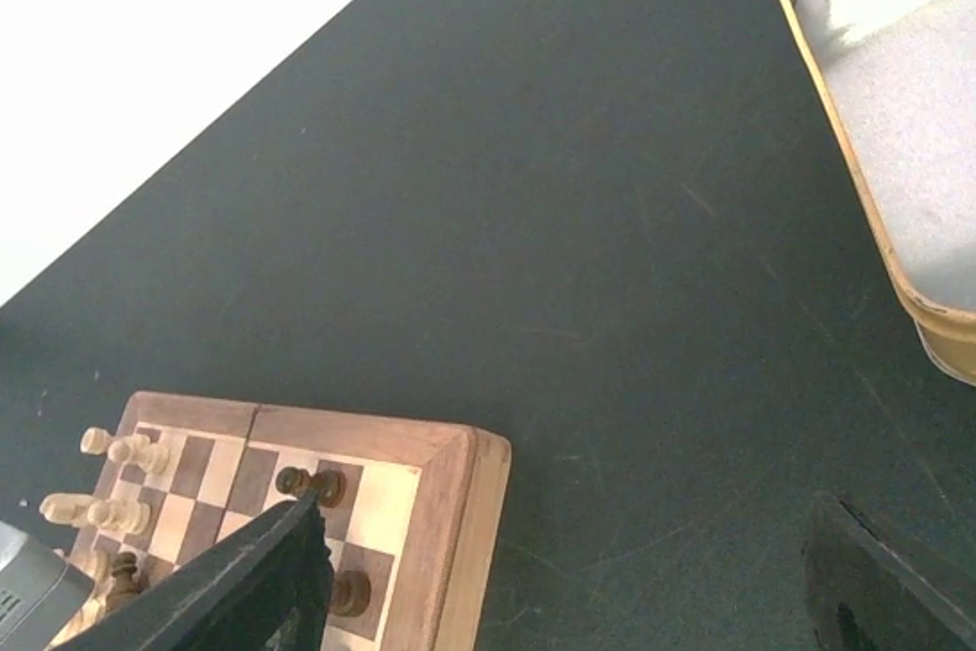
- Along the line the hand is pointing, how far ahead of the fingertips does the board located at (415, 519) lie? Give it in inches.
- 5.1 inches
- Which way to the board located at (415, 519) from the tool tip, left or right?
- left
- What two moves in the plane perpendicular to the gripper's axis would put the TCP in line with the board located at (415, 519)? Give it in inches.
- 2.1 inches to the left; 4.8 inches down
